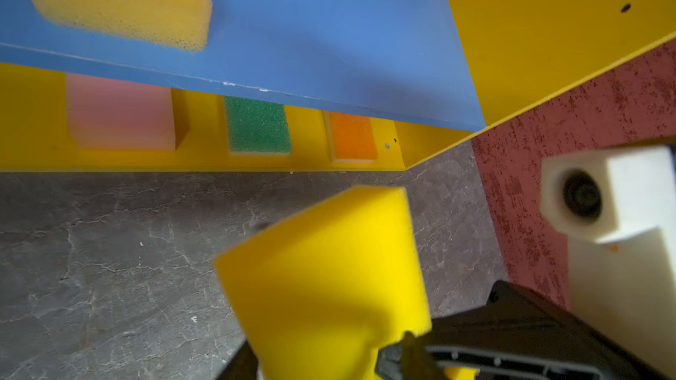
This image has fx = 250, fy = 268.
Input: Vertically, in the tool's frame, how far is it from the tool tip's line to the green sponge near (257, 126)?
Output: Up: 0.03 metres.
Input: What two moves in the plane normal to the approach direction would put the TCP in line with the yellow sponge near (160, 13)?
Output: Left: 0.08 metres, up: 0.11 metres.
